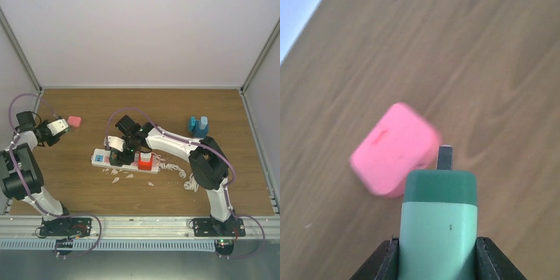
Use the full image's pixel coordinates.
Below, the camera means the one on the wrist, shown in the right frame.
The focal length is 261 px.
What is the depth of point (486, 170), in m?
0.179
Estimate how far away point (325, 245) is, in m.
0.221
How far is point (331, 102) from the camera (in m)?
0.267
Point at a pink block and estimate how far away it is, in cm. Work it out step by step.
Location: (393, 160)
Edges: (366, 186), (424, 119)
Apparent size = sqrt((424 - 366)^2 + (186 - 119)^2) = 89 px
Actual size: about 6.7 cm
Depth = focal length * actual size / apparent size = 261 * 6.7 / 89 = 19.6 cm
